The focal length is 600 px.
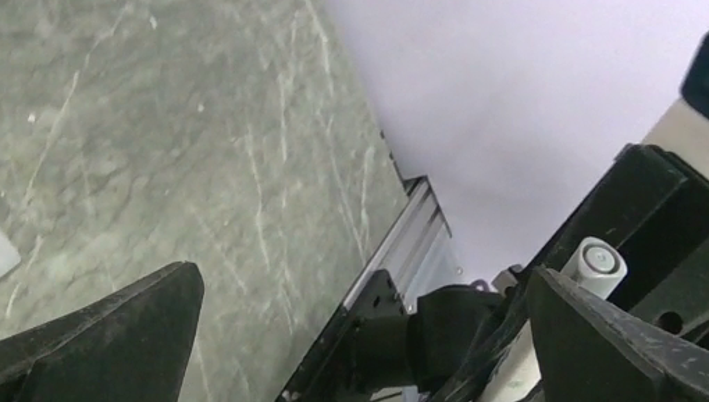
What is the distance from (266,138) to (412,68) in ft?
0.877

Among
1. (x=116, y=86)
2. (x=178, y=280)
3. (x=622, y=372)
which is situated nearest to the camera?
(x=622, y=372)

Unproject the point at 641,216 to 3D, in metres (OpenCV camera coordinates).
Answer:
(0.101, 0.005, 0.206)

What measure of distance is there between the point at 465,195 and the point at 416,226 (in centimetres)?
8.8

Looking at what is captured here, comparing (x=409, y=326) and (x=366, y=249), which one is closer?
(x=409, y=326)

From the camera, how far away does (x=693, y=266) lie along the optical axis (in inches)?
7.73

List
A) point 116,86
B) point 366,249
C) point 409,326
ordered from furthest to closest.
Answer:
point 366,249, point 409,326, point 116,86

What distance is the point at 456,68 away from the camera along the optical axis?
69.6cm

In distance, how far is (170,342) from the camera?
13.3cm

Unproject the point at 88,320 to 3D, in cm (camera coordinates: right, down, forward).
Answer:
(-4.6, 2.1, 10.6)

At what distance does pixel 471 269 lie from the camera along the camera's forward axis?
82.3 centimetres

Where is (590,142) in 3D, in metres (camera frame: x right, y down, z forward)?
(0.272, -0.067, 0.679)

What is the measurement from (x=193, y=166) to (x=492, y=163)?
0.414 m

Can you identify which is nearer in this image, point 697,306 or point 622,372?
point 622,372

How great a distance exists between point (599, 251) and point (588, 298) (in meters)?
0.089

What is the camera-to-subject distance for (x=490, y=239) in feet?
2.586

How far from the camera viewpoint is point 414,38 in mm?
699

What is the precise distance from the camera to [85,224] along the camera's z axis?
353 millimetres

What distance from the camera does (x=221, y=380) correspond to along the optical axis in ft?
1.354

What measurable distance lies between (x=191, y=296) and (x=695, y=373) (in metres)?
0.110

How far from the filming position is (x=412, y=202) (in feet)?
2.408

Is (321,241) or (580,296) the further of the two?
(321,241)

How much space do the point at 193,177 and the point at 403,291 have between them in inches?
12.09
